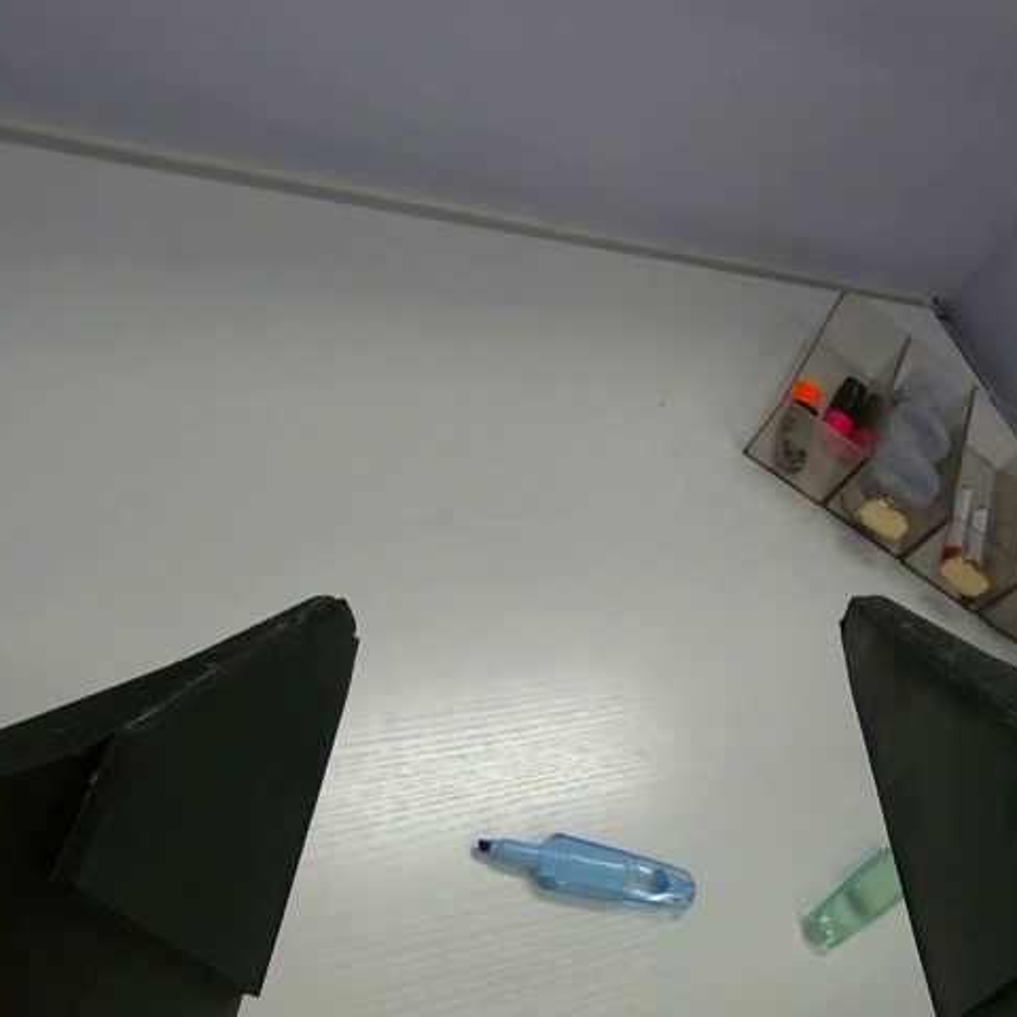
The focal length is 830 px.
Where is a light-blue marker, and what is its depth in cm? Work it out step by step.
Position in the image: (577, 867)
Edge pixels: (477, 842), (693, 896)
Span in the image = sqrt((693 - 477)**2 + (896 - 842)**2) = 223 px
True span ~ 11.9 cm
Distance = focal length * true span / span in the image = 830 * 11.9 / 223 = 44.3 cm
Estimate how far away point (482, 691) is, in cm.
45.9
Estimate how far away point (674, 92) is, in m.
0.698
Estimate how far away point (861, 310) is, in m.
0.797
